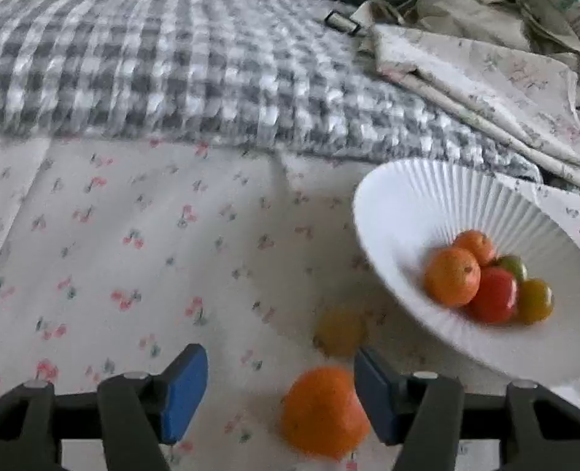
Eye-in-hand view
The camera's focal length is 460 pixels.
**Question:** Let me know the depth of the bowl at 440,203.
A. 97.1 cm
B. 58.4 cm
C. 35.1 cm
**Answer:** C

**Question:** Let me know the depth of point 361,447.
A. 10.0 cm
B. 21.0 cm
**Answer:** B

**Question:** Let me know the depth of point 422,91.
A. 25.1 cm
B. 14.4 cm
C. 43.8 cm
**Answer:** C

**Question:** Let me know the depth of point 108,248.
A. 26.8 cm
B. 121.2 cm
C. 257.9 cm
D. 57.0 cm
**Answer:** A

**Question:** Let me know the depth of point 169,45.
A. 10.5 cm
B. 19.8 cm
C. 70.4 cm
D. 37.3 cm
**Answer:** D

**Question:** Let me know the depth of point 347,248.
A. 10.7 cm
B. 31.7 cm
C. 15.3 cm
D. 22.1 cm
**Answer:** B

